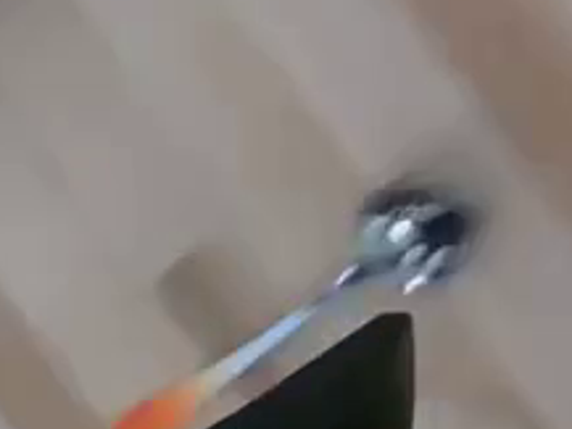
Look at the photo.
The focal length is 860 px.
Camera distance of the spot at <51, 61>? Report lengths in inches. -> Approximately 12.4 inches
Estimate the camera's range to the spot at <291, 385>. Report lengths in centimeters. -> Approximately 8.6 centimeters
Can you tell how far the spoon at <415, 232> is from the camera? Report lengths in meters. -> Approximately 0.268 meters
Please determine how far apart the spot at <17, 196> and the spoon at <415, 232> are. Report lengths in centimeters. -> Approximately 14.9 centimeters
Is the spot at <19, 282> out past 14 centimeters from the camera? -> Yes
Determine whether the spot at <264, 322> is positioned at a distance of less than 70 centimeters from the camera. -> Yes
